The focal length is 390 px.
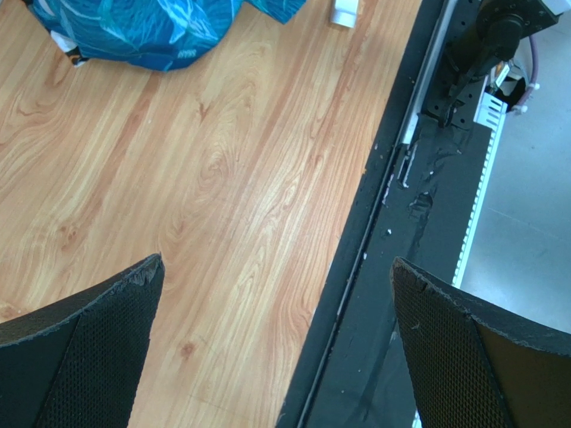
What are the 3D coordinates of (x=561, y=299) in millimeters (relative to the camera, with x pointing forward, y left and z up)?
(503, -359, -111)

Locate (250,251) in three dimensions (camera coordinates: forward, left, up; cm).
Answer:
(42.6, 3.9, -4.2)

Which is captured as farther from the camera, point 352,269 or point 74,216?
point 352,269

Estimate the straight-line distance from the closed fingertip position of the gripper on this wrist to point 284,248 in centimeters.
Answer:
28.7

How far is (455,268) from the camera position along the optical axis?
1.557 ft

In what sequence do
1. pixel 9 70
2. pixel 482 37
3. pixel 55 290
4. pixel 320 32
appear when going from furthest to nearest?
pixel 320 32 → pixel 482 37 → pixel 9 70 → pixel 55 290

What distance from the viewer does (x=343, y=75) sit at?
490 millimetres

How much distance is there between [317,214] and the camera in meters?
0.45

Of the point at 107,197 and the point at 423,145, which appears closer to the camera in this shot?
the point at 107,197

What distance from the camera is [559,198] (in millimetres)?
529

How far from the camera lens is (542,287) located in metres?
0.50

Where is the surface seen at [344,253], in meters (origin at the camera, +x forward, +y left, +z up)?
(0.452, -0.069, -0.046)

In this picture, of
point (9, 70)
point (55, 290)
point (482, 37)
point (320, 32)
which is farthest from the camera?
point (320, 32)

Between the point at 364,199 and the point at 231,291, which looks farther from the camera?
the point at 364,199

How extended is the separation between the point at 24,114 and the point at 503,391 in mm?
471

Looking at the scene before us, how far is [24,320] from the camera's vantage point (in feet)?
0.28

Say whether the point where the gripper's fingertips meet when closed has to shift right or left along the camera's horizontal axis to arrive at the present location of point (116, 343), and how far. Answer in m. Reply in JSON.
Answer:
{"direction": "left", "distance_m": 0.044}

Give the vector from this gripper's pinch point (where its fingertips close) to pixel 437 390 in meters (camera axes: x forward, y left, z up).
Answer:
(-0.042, -0.046, -0.029)

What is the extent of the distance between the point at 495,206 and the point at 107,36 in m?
0.49

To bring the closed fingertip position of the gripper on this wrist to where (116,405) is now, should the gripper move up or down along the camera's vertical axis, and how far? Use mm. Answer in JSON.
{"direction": "down", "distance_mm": 34}

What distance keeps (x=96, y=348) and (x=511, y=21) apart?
1.577ft

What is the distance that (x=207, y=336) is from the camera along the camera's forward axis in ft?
1.31

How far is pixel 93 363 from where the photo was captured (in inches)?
3.68

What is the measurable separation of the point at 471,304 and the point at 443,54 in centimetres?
50.6

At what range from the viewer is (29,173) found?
0.39m

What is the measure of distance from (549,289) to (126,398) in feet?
1.81

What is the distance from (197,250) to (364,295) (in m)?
0.20
